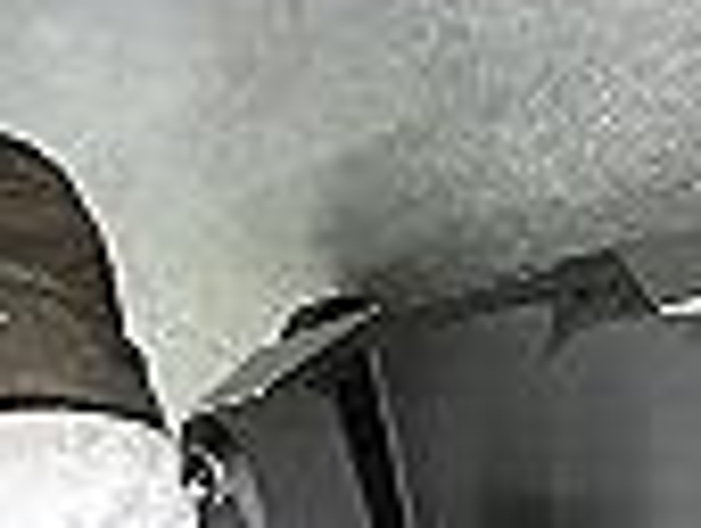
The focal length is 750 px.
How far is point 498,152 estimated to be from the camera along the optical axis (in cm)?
71.2

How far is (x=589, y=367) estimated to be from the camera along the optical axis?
41.6cm

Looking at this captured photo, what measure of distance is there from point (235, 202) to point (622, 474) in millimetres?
665

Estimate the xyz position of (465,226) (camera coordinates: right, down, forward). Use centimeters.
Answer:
(12.1, -3.8, 76.4)

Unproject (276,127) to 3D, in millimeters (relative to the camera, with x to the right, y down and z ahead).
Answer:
(-81, -157, 886)

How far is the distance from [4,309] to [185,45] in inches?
22.77

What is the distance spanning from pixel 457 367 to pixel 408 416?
65 millimetres

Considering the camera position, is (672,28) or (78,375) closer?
(78,375)

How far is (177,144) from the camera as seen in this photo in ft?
3.295

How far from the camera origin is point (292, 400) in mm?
603

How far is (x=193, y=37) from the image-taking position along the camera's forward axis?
36.35 inches

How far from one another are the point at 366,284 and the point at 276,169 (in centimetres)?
17.5

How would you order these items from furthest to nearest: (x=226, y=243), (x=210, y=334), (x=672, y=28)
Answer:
(x=210, y=334)
(x=226, y=243)
(x=672, y=28)

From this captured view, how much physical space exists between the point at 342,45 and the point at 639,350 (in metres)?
0.513

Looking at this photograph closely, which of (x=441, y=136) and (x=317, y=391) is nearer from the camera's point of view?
(x=317, y=391)

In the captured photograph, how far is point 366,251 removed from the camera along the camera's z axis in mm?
861

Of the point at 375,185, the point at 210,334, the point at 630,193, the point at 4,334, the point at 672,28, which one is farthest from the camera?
the point at 210,334

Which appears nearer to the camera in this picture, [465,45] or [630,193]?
[630,193]

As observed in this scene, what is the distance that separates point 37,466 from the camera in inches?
17.54

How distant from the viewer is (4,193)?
471 mm

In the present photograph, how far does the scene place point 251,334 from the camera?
3.401ft

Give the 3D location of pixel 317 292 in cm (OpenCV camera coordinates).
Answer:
(-3.6, 3.5, 93.2)

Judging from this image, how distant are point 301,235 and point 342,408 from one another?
0.375 metres
